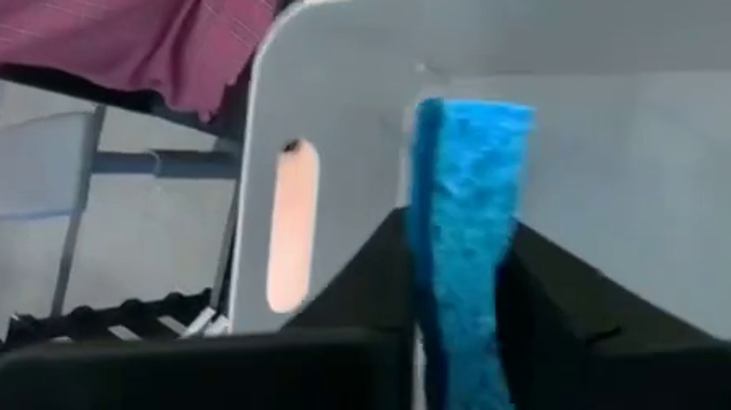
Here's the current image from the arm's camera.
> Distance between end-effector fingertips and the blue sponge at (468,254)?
Approximately 27 millimetres.
